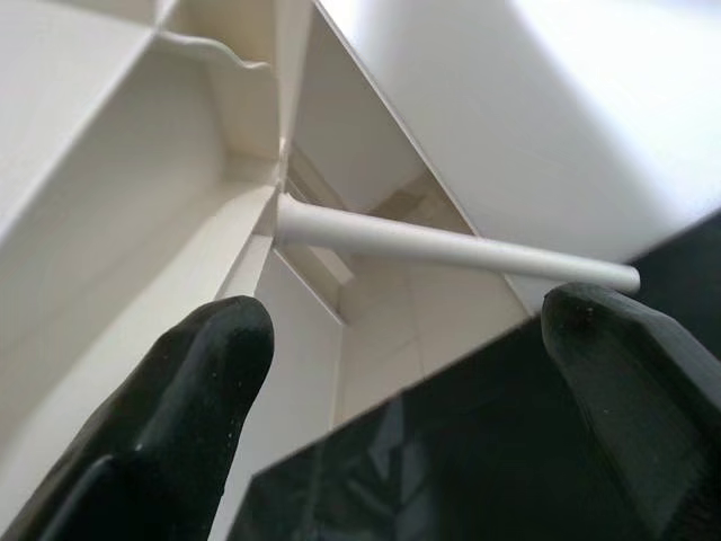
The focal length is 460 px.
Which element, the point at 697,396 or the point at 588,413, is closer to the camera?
the point at 697,396

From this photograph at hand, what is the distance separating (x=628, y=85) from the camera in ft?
1.54

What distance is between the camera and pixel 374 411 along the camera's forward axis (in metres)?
0.65

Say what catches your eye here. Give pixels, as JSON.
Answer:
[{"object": "leg", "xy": [452, 249]}]

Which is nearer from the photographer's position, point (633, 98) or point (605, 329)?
point (605, 329)

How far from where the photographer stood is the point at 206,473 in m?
0.07

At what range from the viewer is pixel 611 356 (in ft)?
0.25

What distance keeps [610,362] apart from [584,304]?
0.01 m

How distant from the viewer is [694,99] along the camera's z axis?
0.47 m

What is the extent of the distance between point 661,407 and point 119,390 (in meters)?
0.08

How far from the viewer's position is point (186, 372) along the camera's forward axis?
67mm

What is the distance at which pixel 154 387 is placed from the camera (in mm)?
63

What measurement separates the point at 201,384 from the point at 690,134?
1.891 ft

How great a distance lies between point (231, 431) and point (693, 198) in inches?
23.18

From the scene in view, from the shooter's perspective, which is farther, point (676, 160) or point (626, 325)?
point (676, 160)

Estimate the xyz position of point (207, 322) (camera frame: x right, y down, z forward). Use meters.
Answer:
(-0.026, 0.009, 0.077)

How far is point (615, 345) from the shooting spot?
7.6cm

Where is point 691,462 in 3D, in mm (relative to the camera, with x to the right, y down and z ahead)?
(43, 26, 61)
